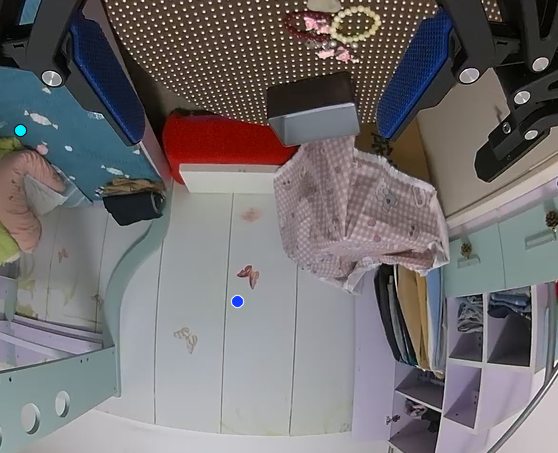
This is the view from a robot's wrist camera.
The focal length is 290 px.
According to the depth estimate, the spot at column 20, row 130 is 858 millimetres from the camera.
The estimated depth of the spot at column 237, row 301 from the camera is 1627 millimetres.
